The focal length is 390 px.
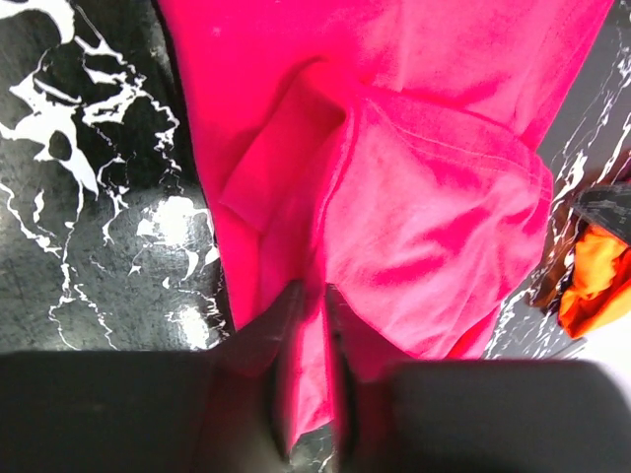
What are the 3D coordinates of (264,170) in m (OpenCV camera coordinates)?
(-0.019, -0.025, 0.138)

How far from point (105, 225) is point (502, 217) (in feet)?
0.645

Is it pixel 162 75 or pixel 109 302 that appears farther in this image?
pixel 109 302

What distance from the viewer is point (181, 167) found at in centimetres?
14.7

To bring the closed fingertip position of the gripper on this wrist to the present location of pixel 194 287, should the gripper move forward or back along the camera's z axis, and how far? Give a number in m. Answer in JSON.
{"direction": "forward", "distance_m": 0.032}

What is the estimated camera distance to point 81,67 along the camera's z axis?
0.379 ft

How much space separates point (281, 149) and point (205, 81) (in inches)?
1.31

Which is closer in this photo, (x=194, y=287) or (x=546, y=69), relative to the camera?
(x=194, y=287)

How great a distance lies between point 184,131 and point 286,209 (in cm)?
4.8

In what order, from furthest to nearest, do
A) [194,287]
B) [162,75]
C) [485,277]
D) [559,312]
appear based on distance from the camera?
[559,312]
[485,277]
[194,287]
[162,75]

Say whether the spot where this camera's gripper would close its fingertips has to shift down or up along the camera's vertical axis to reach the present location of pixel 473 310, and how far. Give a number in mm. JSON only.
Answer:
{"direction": "down", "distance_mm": 26}

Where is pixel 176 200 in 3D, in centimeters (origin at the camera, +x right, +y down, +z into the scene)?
(-5.6, -1.6, 15.4)

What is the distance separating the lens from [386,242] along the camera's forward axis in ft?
0.544

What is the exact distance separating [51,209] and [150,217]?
0.107 ft

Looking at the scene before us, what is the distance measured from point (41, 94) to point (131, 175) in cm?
3.6

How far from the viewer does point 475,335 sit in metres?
0.269

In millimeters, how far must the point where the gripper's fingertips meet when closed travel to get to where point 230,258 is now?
38

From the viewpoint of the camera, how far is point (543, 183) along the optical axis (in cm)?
23.2

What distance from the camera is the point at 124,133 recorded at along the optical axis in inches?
5.16

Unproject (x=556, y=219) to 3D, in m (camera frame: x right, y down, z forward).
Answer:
(0.215, -0.019, 0.341)

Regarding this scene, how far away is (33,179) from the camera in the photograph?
12.5 centimetres

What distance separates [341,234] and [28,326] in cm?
12.9

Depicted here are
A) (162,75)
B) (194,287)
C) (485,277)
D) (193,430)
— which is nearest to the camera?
(193,430)

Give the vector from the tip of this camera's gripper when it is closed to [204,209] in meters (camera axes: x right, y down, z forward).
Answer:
(-0.046, -0.032, 0.013)

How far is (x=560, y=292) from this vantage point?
1.501ft

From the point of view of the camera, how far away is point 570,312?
0.468 m

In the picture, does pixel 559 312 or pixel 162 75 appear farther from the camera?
pixel 559 312
